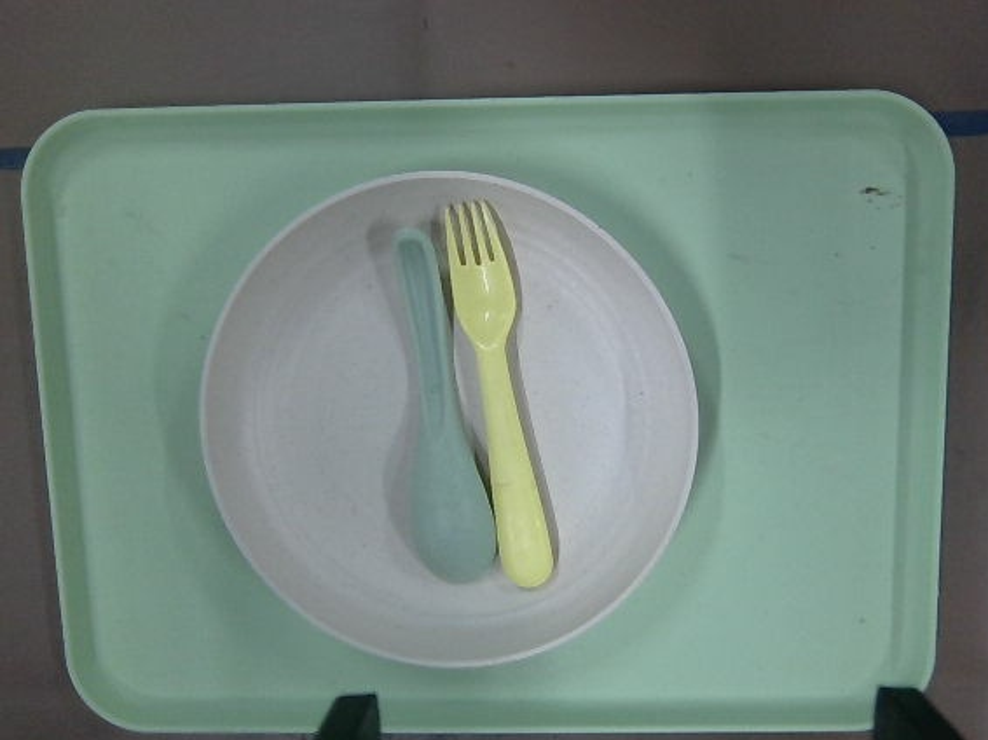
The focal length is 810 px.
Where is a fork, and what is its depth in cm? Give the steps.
Position in the image: (482, 288)
Edges: (469, 203), (533, 587)
Size in the image = √((533 − 469)² + (587 − 203)²) = 389 px
Actual size ≈ 16.2 cm
Distance from the camera = focal length × actual size ÷ size in the image = 810 × 16.2 ÷ 389 = 33.7 cm
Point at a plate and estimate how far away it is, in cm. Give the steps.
Position in the image: (308, 379)
Edges: (271, 242), (625, 596)
Size in the image = √((625 − 271)² + (596 − 242)²) = 501 px
Actual size ≈ 20.2 cm
Distance from the camera = focal length × actual size ÷ size in the image = 810 × 20.2 ÷ 501 = 32.7 cm
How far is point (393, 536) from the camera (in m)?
0.35
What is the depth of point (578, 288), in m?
0.34
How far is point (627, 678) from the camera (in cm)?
36.1
